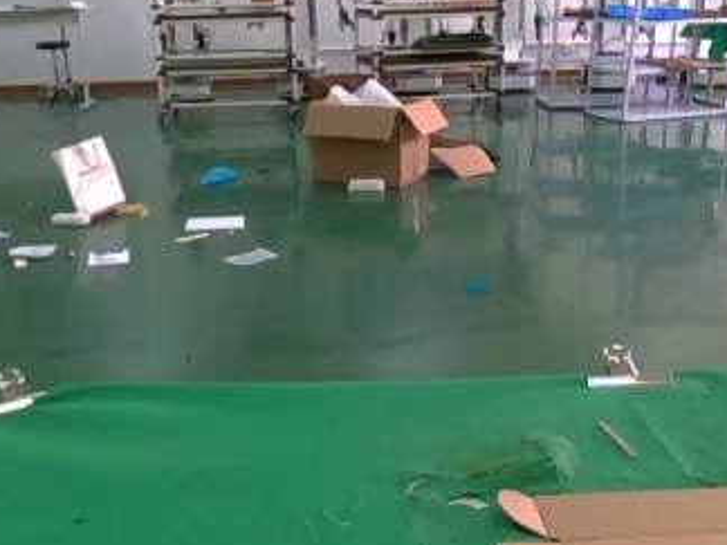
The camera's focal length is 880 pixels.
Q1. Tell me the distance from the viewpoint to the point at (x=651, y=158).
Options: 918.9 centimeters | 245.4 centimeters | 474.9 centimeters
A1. 474.9 centimeters

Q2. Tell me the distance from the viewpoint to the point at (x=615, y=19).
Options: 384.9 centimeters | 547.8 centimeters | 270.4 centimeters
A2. 547.8 centimeters

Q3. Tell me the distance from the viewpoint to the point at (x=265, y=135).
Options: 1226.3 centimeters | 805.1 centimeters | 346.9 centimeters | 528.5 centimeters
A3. 528.5 centimeters

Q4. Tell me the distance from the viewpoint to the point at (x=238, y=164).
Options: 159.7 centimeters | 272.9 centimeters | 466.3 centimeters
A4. 466.3 centimeters

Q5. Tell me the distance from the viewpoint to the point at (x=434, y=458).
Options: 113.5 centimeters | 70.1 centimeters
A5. 70.1 centimeters

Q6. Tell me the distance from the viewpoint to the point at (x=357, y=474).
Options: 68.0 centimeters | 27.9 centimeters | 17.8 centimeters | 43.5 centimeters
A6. 68.0 centimeters

